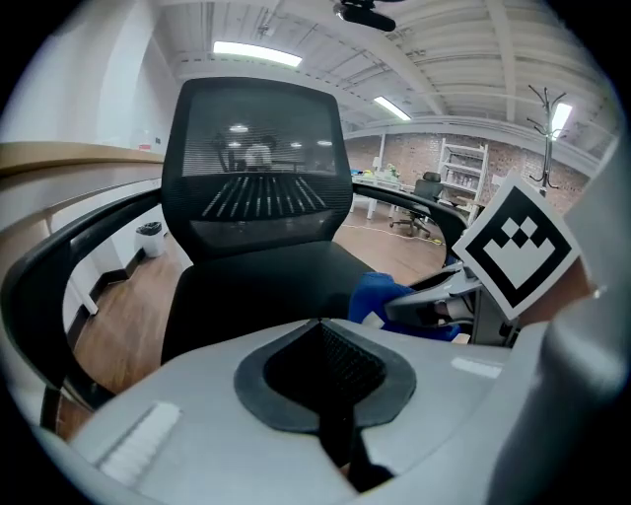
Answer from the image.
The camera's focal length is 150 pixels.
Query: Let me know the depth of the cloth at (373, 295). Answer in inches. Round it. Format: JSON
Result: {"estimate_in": 7}
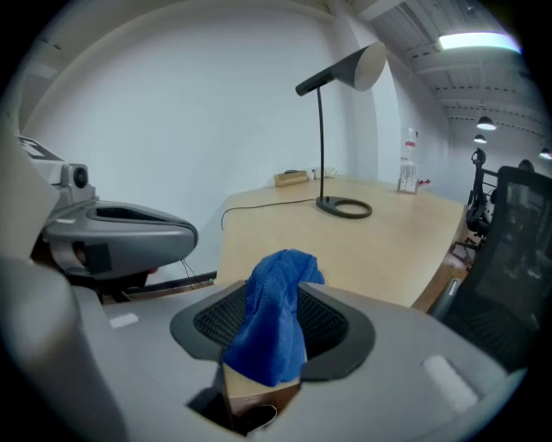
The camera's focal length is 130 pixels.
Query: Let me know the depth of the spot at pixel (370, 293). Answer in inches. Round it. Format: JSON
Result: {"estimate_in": 6}
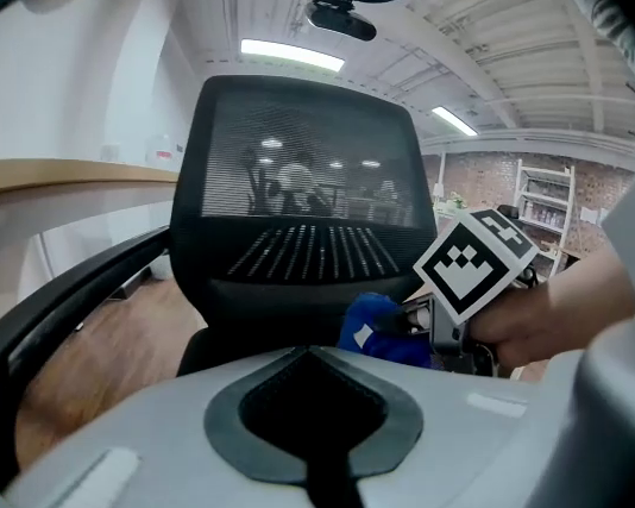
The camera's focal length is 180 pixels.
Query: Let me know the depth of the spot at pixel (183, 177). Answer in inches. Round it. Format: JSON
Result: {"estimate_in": 9}
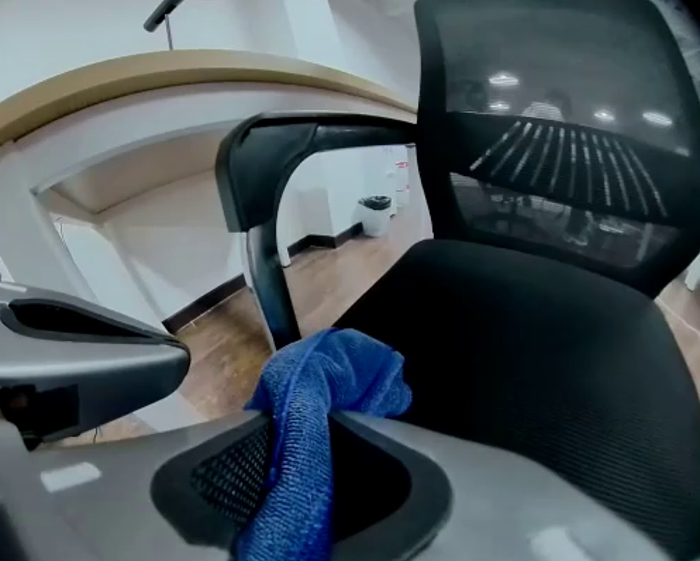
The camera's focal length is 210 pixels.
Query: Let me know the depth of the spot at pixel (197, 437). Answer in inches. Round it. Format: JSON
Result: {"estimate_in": 2}
